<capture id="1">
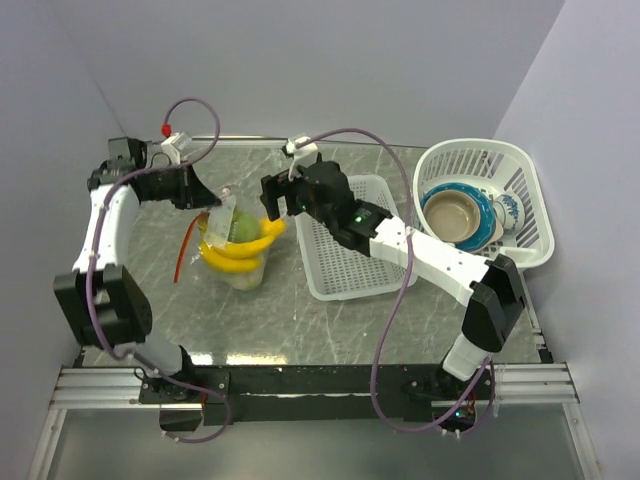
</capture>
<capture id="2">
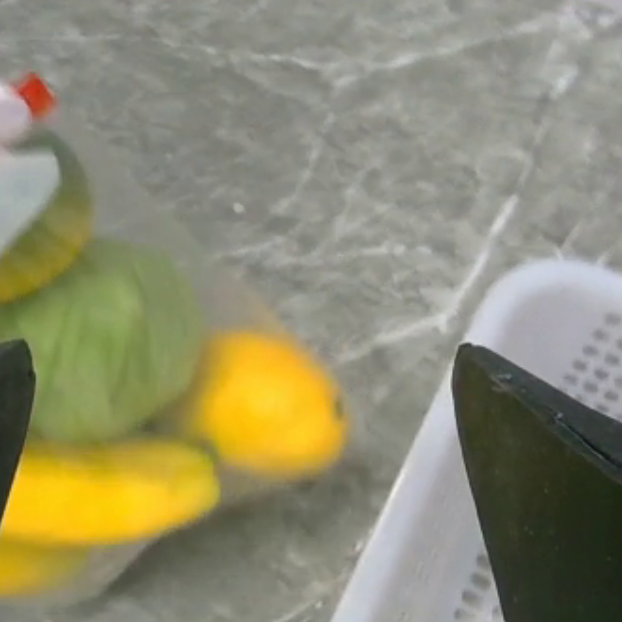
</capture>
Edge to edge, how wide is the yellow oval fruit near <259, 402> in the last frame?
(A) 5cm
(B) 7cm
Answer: (B)
